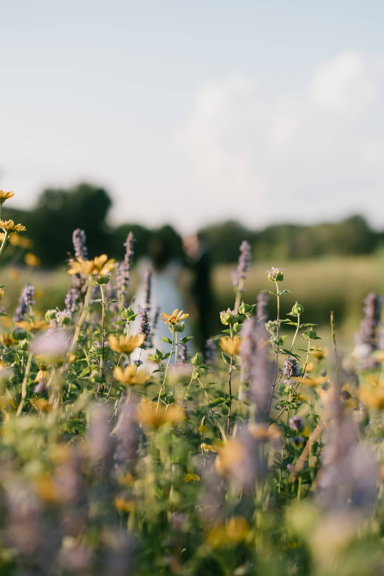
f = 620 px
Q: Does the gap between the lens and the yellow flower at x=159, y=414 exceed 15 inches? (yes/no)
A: Yes.
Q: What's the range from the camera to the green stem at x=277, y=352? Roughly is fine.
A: Roughly 43 inches.
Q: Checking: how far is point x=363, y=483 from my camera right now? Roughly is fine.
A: Roughly 26 inches.
